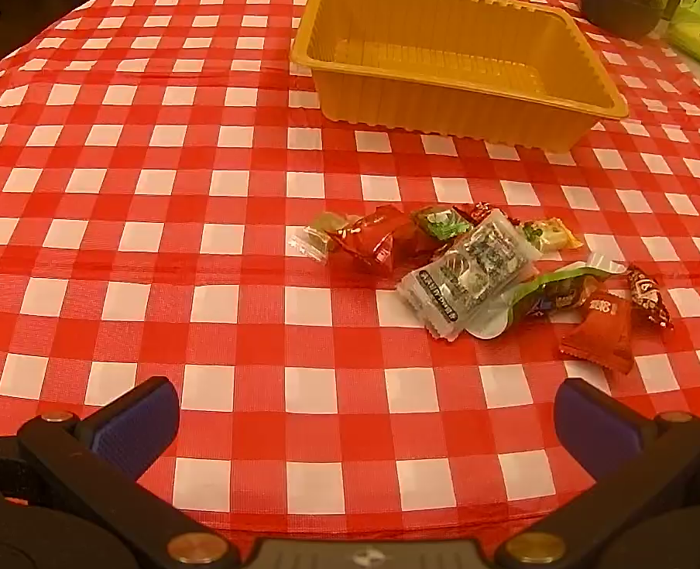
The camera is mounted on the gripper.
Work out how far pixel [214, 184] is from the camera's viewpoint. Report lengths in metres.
0.406 metres

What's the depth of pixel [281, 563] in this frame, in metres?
0.060 metres

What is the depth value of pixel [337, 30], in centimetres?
55.6 centimetres

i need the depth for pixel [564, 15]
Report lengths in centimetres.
53.6 centimetres

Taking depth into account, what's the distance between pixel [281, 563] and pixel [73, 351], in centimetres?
28.8 centimetres

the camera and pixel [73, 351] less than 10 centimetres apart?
No

